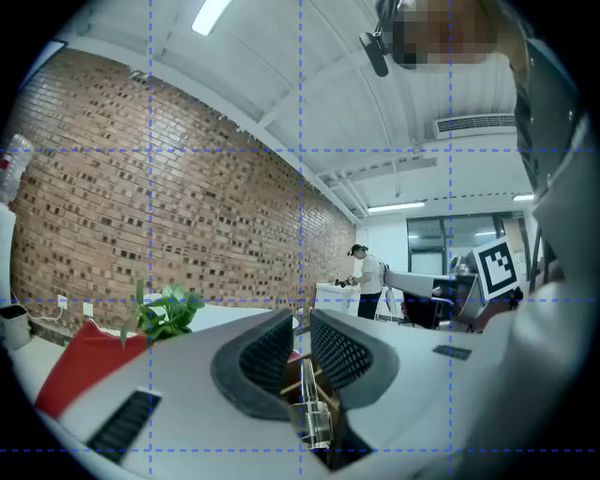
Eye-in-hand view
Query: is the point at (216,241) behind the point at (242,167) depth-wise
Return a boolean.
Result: False
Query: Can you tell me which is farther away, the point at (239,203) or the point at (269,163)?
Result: point at (269,163)
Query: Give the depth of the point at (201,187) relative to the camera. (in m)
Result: 1.36
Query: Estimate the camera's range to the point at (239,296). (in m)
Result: 1.70
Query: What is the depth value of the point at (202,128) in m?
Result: 1.29
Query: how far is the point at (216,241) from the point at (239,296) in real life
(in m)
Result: 0.78
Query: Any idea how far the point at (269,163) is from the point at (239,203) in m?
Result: 0.93
